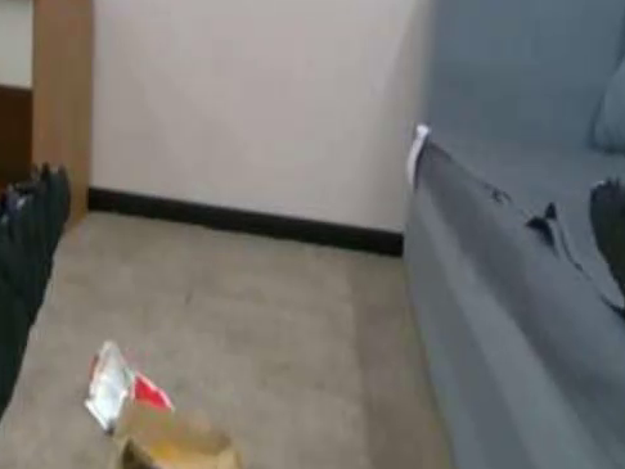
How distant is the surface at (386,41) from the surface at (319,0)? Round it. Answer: 0.2 metres
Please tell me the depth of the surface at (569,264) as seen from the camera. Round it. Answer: 0.6 metres
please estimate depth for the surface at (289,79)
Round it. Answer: 1.6 metres
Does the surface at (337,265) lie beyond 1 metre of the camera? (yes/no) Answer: yes
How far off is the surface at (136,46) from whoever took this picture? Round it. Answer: 1.5 metres
